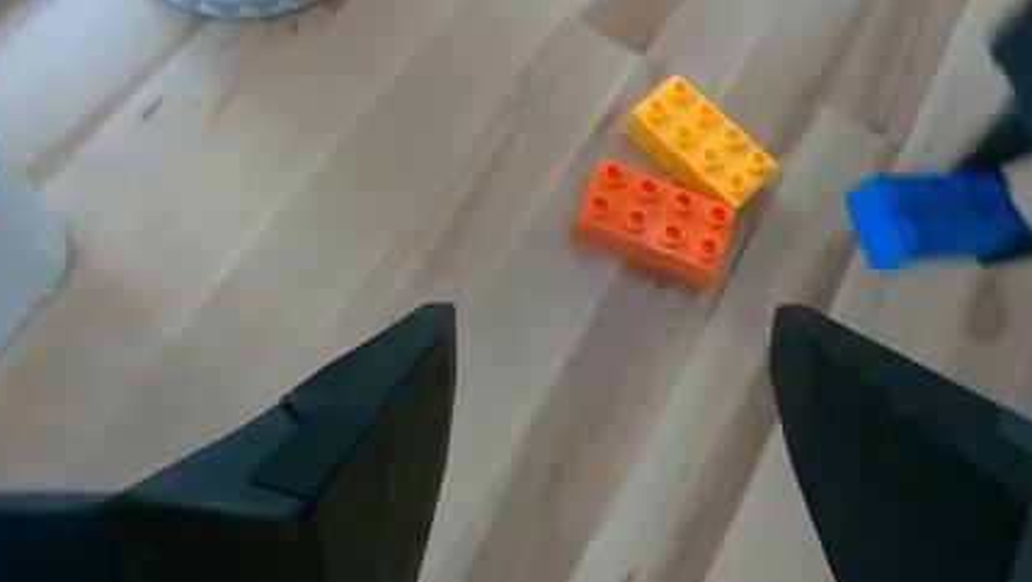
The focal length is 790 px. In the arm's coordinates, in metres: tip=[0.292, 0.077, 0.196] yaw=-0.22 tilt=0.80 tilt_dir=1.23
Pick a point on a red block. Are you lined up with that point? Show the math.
Red block: pixel (657, 219)
Spot straight below the gripper: (518, 496)
Error right in the image ≈ 0.056 m
Error up in the image ≈ 0.109 m
Image right, in the arm's axes = (cos(yaw), sin(yaw)) = (cos(-0.22), sin(-0.22)) = (0.976, -0.218)
Image up, in the arm's axes = (-sin(yaw), cos(yaw)) = (0.218, 0.976)
Move = error right × image right + error up × image up = 0.056 × (0.976, -0.218) + 0.109 × (0.218, 0.976) = (0.078, 0.094) m
Goal = tip + move = (0.292, 0.077) + (0.078, 0.094) = (0.370, 0.171) m
Distance to move = √(0.078² + 0.094²) = 0.122 m
Lined up (within 0.02 m)? 0.122 ≥ 0.02, so no
